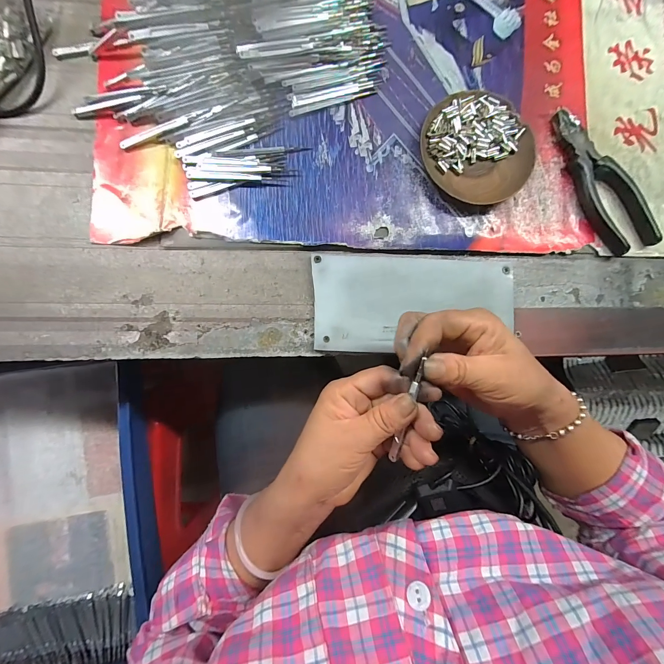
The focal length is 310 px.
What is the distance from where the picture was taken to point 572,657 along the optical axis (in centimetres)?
17.0

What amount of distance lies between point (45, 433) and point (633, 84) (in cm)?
83.2

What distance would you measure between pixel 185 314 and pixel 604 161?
445 millimetres

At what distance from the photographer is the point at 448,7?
1.085ft

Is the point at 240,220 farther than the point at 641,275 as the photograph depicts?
No

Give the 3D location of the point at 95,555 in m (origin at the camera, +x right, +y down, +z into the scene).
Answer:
(-0.320, 0.303, 0.423)

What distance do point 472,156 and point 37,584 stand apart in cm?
74.4

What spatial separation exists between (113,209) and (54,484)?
38.4 centimetres

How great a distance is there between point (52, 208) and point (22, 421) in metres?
0.309

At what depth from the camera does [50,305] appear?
28.4cm

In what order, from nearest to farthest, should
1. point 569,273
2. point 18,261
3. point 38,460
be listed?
point 18,261, point 569,273, point 38,460

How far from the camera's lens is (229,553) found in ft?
0.835

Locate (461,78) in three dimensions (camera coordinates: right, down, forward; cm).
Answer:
(13.5, -26.5, 32.7)

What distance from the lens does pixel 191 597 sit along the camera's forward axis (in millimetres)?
254

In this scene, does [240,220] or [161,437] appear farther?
[161,437]

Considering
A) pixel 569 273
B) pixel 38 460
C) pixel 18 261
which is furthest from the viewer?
pixel 38 460

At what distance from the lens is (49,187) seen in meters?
0.289

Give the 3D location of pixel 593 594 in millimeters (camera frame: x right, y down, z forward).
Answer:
(156, 157, 186)

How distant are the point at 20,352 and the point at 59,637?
0.409 meters

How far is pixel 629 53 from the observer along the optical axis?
34.2cm

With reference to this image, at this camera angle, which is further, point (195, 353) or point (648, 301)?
point (648, 301)

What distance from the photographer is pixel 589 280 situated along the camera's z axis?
1.077 ft

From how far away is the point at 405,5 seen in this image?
0.326 meters
